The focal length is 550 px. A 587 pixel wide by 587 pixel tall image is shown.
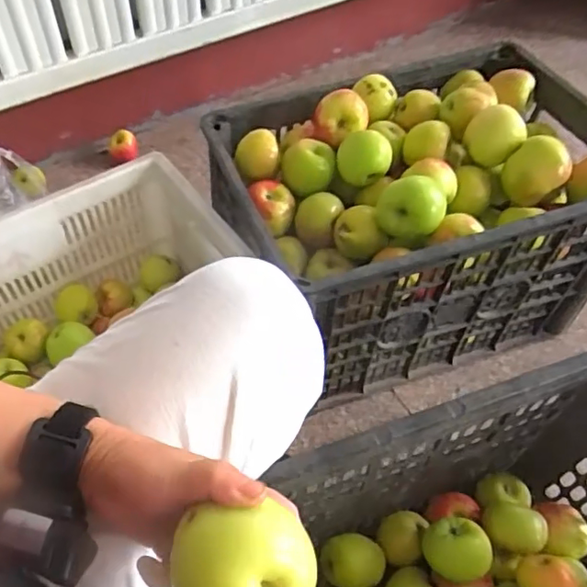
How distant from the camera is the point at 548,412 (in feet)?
1.992

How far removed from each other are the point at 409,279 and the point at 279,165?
9.58 inches

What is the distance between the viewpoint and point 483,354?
909 mm

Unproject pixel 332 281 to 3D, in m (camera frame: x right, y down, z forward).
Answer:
(0.038, -0.010, 0.600)

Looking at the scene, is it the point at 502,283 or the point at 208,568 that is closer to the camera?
the point at 208,568

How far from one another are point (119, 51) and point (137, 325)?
0.834 metres

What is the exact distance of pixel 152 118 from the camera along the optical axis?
1.253m

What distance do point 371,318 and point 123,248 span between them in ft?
1.285

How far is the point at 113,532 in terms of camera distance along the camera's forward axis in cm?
31.8

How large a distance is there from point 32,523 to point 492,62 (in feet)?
2.869

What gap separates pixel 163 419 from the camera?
34.2 cm

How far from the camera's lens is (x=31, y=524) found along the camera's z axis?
0.931ft

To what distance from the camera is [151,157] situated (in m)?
0.758

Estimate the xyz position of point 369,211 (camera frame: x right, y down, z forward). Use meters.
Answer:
(0.090, -0.096, 0.722)

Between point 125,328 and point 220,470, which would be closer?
point 220,470

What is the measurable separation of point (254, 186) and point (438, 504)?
46.4 cm

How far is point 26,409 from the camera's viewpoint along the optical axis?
0.307 metres

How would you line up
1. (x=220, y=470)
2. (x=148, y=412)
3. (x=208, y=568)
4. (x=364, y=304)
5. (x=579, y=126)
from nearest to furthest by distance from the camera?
1. (x=208, y=568)
2. (x=220, y=470)
3. (x=148, y=412)
4. (x=364, y=304)
5. (x=579, y=126)

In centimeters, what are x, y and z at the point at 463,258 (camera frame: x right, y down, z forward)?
(19.0, -3.5, 67.9)

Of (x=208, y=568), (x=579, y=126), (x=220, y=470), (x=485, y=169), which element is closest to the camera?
(x=208, y=568)

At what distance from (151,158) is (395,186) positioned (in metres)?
0.322

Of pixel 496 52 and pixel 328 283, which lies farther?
pixel 496 52

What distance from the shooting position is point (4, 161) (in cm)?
103.0
